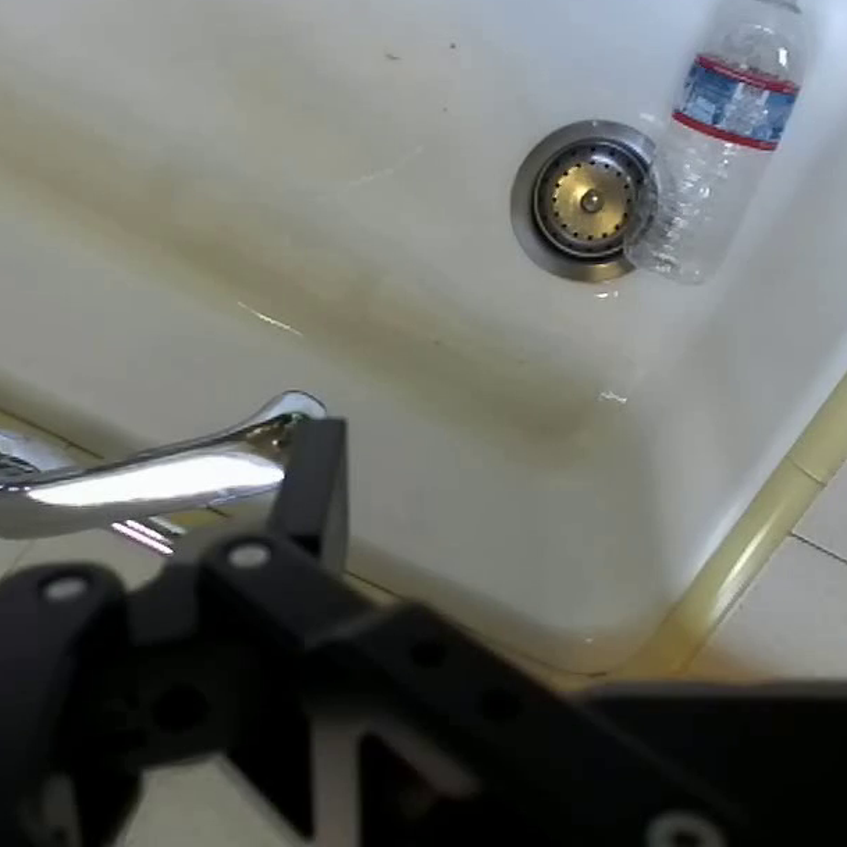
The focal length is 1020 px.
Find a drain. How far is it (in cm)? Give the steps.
Pixel: (586, 167)
Edge pixels: (562, 276), (591, 120)
Span in pixels = √((591 − 562)² + (276 − 120)²) = 159 px
Actual span ≈ 11.0 cm
Distance = focal length × actual span / span in pixels = 1020 × 11.0 / 159 = 70.6 cm
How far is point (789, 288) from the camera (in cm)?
63.4
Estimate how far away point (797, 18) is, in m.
0.615
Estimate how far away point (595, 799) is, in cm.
7.2
